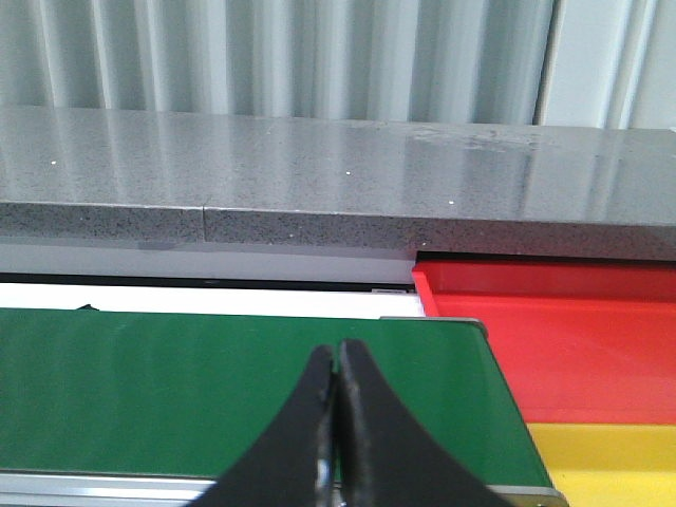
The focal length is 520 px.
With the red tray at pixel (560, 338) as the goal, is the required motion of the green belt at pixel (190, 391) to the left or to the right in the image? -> Right.
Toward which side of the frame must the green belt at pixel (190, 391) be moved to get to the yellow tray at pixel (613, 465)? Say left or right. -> Right.
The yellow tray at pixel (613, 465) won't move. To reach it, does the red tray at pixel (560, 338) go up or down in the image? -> Down.
